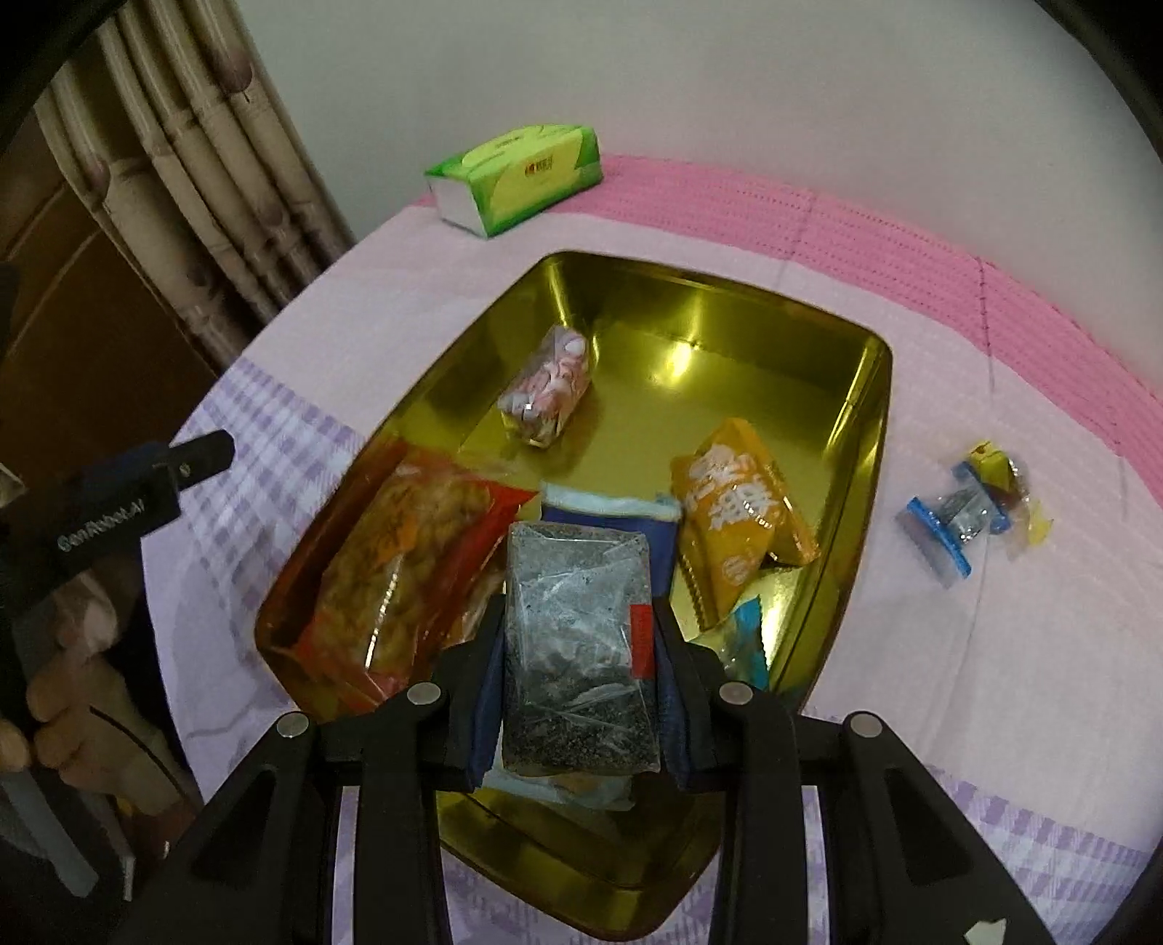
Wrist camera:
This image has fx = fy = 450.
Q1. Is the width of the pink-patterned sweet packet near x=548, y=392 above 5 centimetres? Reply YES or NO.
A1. NO

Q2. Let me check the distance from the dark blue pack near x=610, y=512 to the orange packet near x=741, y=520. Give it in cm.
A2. about 5.0 centimetres

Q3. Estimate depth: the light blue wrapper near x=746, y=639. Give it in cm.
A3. about 13.4 centimetres

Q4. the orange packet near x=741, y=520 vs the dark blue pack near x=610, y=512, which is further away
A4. the dark blue pack

